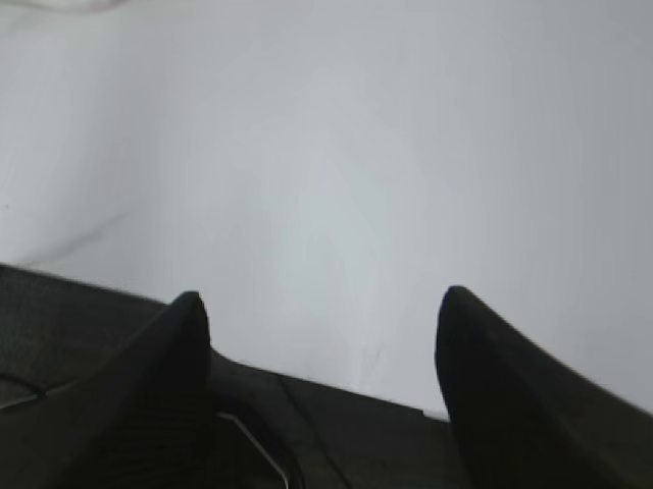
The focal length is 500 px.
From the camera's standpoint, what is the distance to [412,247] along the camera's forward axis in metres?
0.323

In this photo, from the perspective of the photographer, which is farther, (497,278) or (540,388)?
(497,278)

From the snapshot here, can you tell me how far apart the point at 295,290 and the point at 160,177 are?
0.120 meters

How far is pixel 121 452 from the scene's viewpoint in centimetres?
7.3

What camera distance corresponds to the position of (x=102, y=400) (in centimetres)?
7.6

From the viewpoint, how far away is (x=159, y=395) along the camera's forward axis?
89mm

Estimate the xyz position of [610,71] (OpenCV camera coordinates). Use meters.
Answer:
(0.192, -0.105, 0.345)

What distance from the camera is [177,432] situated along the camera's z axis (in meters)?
0.098

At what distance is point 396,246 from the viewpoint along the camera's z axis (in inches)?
12.73

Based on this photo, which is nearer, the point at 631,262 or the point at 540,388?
the point at 540,388

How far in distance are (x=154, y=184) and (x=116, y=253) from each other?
0.051 meters

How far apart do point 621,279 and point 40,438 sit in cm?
33.2

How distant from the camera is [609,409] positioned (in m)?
0.071

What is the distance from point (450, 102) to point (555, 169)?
0.270 feet

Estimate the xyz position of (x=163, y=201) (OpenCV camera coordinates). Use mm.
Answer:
(-110, -17, 336)

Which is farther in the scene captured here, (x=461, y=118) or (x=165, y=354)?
(x=461, y=118)

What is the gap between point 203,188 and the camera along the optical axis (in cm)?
33.7
